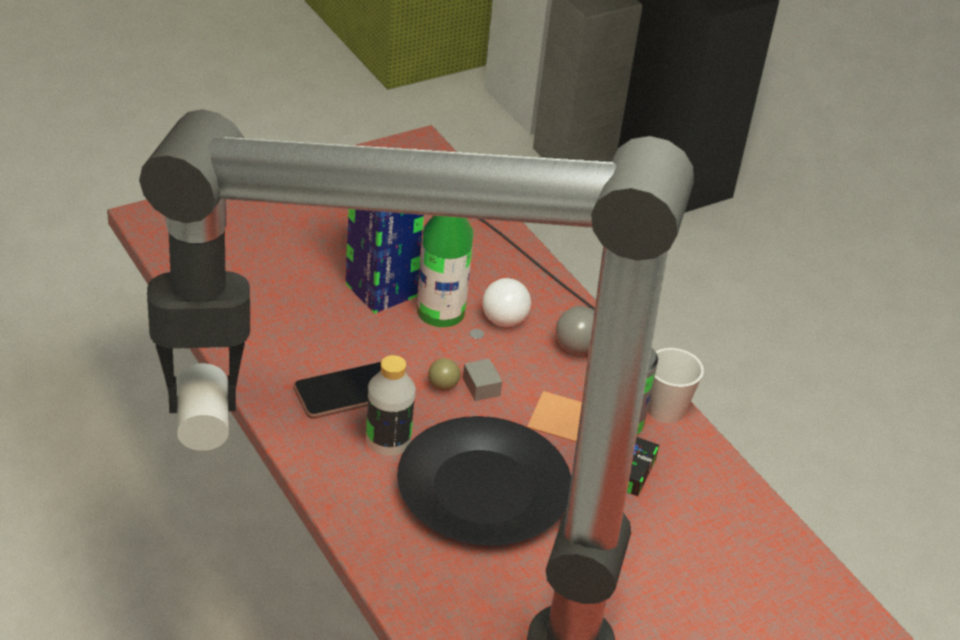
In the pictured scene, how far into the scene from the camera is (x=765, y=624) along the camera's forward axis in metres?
1.870

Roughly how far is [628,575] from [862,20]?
117.65 inches

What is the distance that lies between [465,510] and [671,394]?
12.42 inches

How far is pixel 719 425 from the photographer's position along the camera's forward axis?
3229 mm

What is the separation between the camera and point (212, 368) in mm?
1732

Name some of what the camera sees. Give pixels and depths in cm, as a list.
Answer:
- plate [484,480]: 199.9 cm
- phone [336,390]: 209.1 cm

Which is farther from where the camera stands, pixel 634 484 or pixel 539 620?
pixel 634 484

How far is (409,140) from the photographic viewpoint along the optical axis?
254.6 centimetres

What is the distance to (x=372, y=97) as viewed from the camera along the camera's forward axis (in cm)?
401.2

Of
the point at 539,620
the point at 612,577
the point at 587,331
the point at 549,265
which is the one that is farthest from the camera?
the point at 549,265

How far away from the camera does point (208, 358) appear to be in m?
2.128

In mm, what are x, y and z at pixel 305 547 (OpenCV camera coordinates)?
(-315, 410, 2897)

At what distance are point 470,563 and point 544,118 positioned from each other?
2.062 meters

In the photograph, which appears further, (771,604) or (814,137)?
(814,137)

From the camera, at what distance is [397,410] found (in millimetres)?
1972

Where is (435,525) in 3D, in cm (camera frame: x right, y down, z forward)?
(-5.3, 24.6, 191.9)

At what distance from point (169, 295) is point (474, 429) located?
0.570 m

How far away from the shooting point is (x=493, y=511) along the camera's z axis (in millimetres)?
1961
